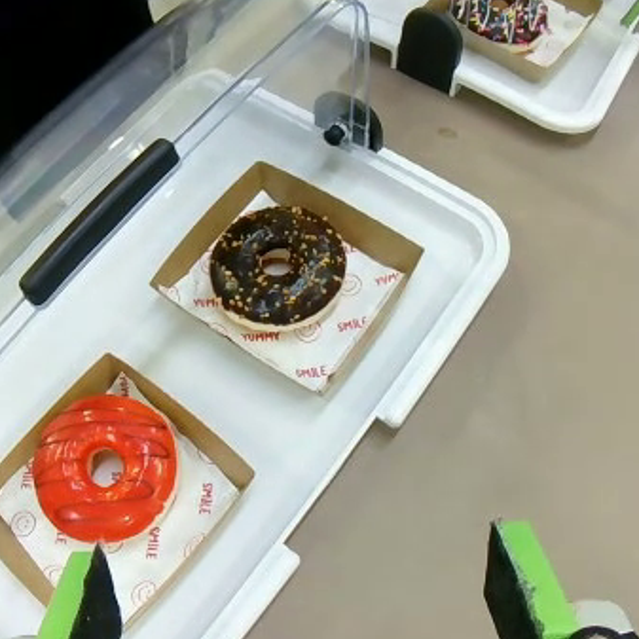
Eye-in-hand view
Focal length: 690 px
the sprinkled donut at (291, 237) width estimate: 3.5 inches
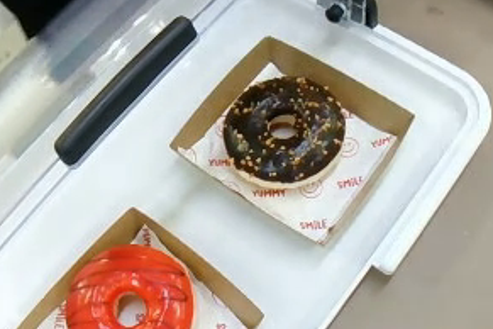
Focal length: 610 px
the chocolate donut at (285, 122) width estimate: 3.5 inches
